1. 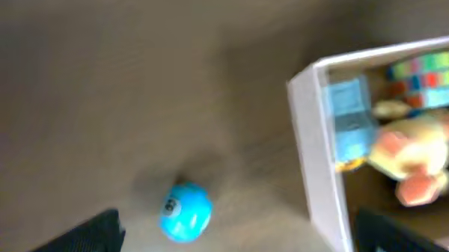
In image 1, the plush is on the right.
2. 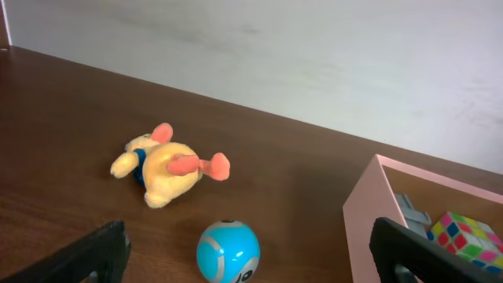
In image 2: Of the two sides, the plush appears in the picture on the left.
